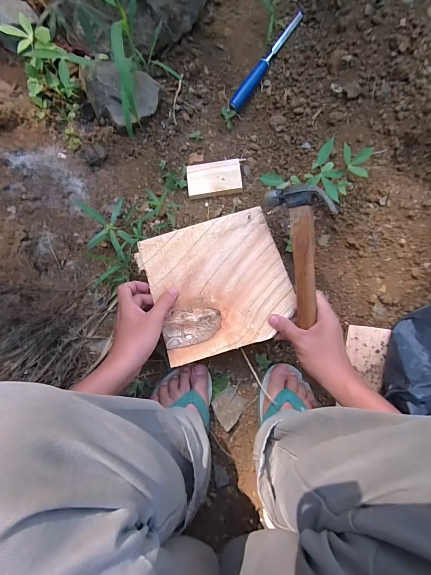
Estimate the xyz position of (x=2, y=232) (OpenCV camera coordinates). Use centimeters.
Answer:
(-34.5, -9.0, 50.7)

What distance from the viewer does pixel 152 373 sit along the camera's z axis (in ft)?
1.77

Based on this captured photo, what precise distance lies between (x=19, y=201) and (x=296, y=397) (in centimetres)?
58.3

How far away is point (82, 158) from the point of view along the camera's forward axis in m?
0.60

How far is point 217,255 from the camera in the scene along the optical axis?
479mm

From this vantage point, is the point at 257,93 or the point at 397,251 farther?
the point at 257,93

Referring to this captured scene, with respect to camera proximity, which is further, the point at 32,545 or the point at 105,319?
the point at 105,319

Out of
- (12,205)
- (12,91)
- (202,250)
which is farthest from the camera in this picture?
(12,91)

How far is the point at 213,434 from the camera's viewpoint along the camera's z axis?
0.53 metres

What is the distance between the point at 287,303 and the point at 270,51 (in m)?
0.49

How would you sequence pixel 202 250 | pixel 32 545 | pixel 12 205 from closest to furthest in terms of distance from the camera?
pixel 32 545 < pixel 202 250 < pixel 12 205

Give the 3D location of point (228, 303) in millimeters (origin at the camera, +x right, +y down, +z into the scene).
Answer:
(20, 25, 476)

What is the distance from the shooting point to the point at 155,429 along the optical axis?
33.9 cm

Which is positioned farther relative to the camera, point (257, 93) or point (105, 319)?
point (257, 93)

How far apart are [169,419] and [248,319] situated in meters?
0.19

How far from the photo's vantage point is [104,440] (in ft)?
0.58

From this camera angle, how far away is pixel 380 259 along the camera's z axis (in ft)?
1.74

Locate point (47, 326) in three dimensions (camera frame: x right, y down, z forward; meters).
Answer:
(-0.272, 0.064, 0.506)

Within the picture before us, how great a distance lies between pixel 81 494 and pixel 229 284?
0.36m

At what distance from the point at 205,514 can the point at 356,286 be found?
0.46 meters

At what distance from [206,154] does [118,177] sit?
0.589 ft

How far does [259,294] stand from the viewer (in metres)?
0.48

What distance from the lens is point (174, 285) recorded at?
475 mm
